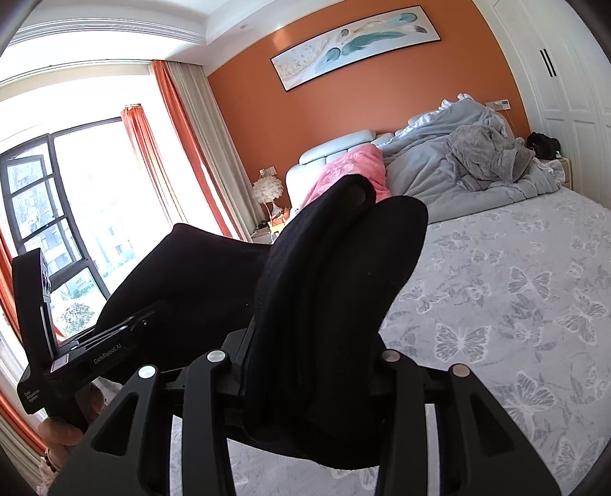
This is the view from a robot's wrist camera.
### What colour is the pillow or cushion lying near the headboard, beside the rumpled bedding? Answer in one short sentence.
It is pink.

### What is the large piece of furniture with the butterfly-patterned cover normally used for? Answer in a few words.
Sleeping on

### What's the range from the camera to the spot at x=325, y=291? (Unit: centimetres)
8 cm from the camera.

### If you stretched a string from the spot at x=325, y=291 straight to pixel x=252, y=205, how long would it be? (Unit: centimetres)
Close to 240 cm.

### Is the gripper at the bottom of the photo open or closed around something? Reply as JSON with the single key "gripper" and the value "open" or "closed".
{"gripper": "closed"}

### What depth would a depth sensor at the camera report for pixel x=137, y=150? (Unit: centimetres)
Close to 185 cm.

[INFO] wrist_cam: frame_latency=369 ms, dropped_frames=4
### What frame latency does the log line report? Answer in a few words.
369 ms

